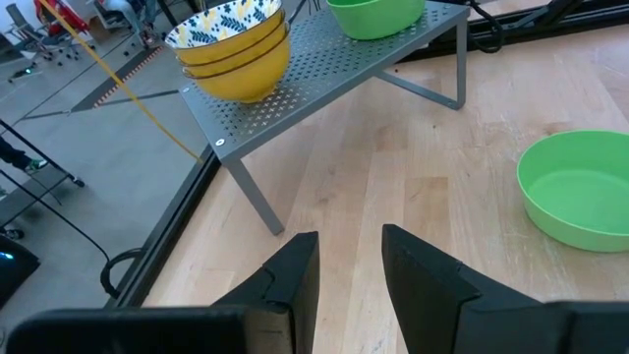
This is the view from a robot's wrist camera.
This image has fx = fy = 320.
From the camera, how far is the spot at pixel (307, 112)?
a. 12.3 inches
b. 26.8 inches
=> a
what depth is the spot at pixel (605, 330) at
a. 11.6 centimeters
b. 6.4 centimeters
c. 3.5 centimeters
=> c
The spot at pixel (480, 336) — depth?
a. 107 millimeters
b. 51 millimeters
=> b
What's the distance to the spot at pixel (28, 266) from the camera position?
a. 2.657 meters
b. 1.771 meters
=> b
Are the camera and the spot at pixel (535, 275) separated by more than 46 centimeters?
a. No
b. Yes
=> a
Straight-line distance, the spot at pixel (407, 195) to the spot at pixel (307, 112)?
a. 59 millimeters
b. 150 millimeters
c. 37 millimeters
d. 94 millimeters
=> b
